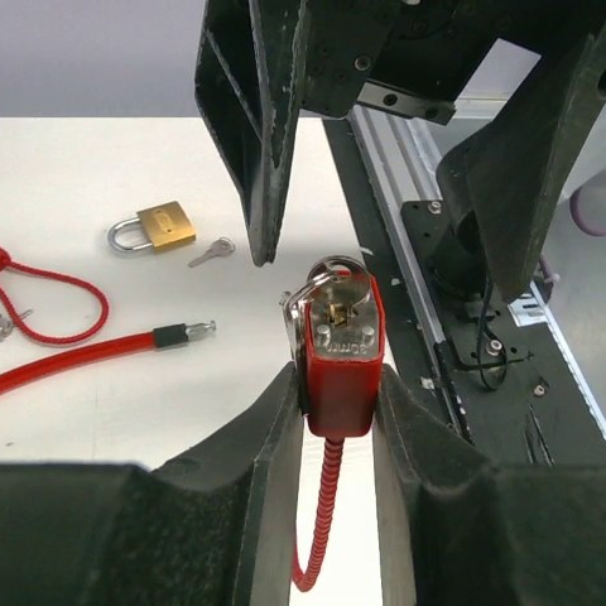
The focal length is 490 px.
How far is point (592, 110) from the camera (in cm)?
16.5
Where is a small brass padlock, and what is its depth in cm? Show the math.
Position in the image: (164, 224)
Edges: (110, 243), (189, 220)
Size in pixels = √((189 − 110)² + (243 − 220)²) = 82 px
Physical size ≈ 7.2 cm
Distance from the camera = focal length × physical size ÷ size in pixels = 490 × 7.2 ÷ 82 = 43.0 cm
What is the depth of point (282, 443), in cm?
9.0
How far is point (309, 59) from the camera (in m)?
0.175
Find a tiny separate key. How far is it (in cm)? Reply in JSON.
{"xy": [221, 246], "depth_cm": 46.4}
